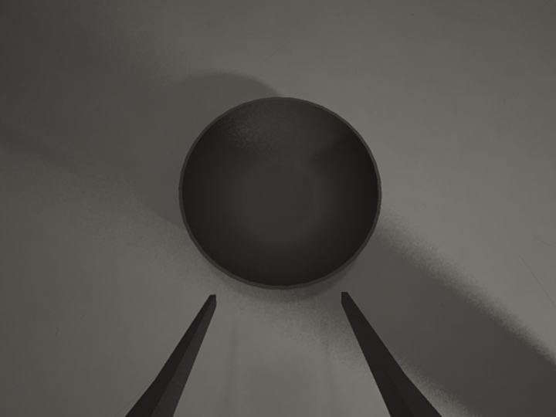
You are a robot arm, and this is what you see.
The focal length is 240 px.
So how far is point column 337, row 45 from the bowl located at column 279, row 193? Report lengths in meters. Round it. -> 0.22 m
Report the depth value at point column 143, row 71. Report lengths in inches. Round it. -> 12 in
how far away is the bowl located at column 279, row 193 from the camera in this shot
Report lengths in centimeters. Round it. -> 25 cm
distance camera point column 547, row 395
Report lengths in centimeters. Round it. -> 21 cm
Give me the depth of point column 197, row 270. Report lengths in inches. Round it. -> 9 in
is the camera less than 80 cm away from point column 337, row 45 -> yes
